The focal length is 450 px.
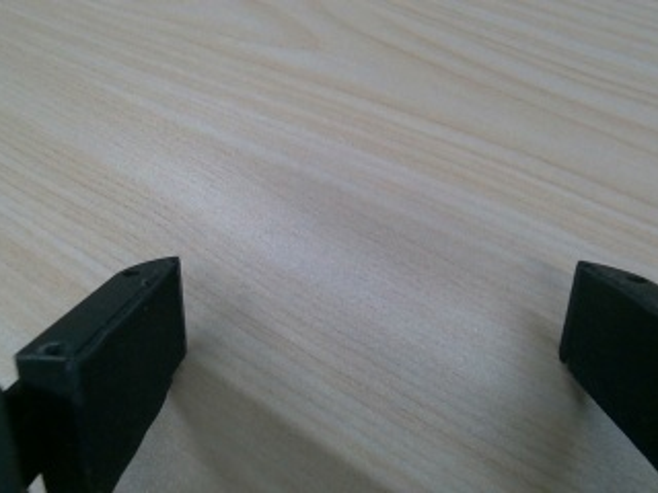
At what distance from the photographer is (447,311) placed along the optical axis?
0.351ft

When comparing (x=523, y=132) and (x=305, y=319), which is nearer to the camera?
(x=305, y=319)

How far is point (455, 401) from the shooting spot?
98mm

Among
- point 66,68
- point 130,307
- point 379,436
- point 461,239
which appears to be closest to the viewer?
point 130,307

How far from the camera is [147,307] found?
0.070 m

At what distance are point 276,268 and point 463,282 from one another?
4.7 cm

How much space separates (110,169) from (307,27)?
8.2cm

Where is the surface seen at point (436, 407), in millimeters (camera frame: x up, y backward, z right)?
(-35, -97, 23)

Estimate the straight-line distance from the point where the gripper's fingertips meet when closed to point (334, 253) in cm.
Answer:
0.9

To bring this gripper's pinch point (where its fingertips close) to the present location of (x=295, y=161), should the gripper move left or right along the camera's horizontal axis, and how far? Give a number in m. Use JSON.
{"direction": "left", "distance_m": 0.018}

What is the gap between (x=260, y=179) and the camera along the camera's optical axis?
125 millimetres

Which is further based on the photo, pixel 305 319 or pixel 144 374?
pixel 305 319

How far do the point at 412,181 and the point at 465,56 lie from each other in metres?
0.055

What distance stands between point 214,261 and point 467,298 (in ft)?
0.208

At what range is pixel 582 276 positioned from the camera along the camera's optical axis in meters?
0.081

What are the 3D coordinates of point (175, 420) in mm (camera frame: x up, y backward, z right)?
(-38, -96, -33)

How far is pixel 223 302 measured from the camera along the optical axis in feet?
0.355

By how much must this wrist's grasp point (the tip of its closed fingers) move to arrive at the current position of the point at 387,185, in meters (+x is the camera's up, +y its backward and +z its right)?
(0.023, -0.011, 0.008)

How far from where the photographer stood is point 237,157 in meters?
0.129

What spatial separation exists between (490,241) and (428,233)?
1.6 cm

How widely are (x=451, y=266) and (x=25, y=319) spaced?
0.343 feet

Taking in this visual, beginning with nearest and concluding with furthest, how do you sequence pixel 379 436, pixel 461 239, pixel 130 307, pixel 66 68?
1. pixel 130 307
2. pixel 379 436
3. pixel 461 239
4. pixel 66 68

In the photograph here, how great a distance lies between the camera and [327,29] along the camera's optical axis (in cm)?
15.4

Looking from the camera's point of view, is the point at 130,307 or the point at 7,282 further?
the point at 7,282

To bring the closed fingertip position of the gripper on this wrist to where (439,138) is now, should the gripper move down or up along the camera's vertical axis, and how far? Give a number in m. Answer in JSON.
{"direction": "up", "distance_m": 0.038}

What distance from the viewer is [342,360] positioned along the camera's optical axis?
4.01 inches

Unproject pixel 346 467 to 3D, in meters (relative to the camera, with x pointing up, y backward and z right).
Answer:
(-0.046, -0.092, 0.004)
